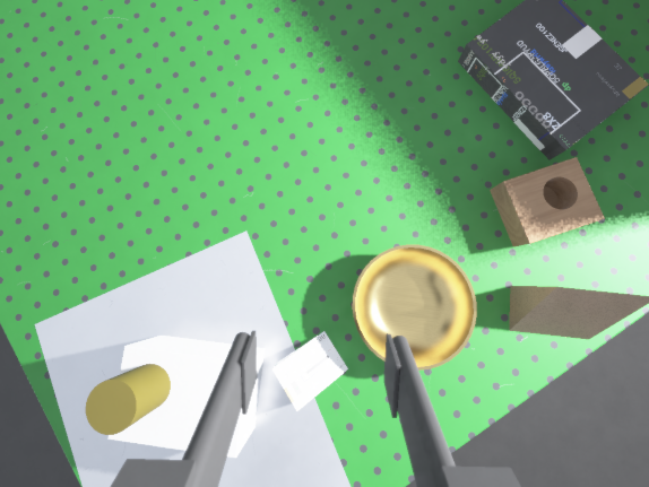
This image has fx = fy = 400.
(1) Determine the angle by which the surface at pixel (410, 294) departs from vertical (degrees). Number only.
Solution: 90
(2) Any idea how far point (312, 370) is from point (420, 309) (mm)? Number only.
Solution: 125
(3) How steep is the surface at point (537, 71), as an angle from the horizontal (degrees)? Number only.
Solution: 0
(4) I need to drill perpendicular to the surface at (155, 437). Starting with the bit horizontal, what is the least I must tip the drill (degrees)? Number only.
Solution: 90
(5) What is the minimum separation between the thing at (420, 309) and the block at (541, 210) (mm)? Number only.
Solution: 67
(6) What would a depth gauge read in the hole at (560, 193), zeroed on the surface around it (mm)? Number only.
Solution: 37
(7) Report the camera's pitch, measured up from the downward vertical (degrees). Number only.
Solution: 6
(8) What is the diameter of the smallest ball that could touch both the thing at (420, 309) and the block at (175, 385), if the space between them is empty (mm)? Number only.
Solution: 98
